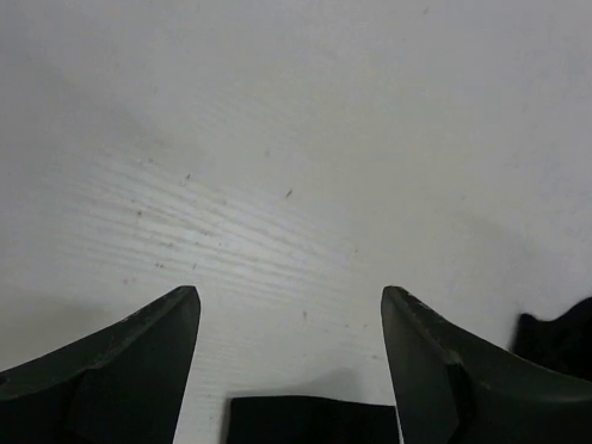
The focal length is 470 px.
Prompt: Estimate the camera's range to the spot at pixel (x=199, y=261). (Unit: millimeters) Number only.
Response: 215

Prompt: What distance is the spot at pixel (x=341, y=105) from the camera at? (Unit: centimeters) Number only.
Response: 27.1

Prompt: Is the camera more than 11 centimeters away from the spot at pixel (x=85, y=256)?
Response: yes

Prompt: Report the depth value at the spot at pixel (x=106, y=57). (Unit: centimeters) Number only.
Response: 19.9

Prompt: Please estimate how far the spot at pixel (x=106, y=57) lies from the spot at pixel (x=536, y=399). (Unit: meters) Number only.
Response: 0.203

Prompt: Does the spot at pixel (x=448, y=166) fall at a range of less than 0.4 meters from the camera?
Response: yes

